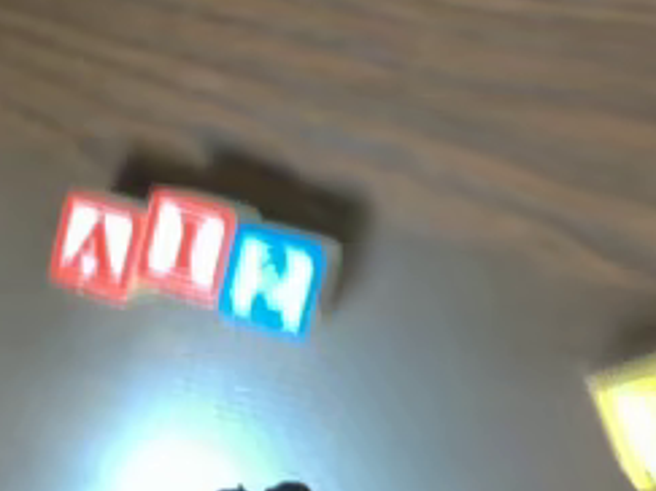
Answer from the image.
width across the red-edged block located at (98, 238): 2.9 centimeters
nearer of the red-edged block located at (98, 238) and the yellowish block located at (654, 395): the yellowish block
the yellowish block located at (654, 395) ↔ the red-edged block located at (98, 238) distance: 17.7 centimeters
